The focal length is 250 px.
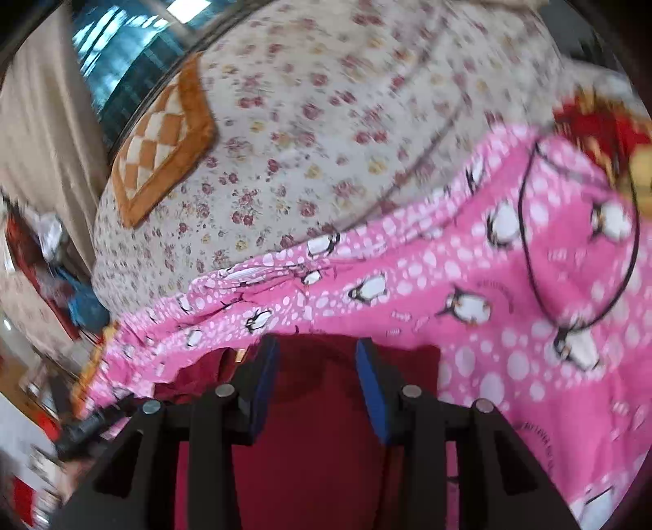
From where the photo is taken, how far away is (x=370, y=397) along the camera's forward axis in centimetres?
8.8

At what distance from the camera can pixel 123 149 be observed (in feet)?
1.507

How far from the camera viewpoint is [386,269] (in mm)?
304

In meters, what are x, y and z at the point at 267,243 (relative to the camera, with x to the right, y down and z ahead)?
(-0.076, -0.056, 0.394)

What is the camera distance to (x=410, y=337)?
20.3cm

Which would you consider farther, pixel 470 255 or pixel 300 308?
pixel 300 308

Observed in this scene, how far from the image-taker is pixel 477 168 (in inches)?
9.71

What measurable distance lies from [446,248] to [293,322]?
208 millimetres

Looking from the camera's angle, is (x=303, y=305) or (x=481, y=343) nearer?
(x=481, y=343)

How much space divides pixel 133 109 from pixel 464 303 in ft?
4.460

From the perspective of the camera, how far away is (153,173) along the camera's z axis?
449 mm

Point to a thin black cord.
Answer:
(527, 254)

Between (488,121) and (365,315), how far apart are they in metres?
0.325

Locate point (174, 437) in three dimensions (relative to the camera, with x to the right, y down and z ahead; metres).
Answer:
(-0.047, 0.053, 0.062)

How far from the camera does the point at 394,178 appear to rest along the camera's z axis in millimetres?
306

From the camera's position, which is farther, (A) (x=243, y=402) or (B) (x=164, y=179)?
(B) (x=164, y=179)

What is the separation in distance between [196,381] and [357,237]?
1.028 ft

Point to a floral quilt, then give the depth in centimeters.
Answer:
(306, 142), 36.1 centimeters

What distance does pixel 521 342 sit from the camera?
0.131 metres
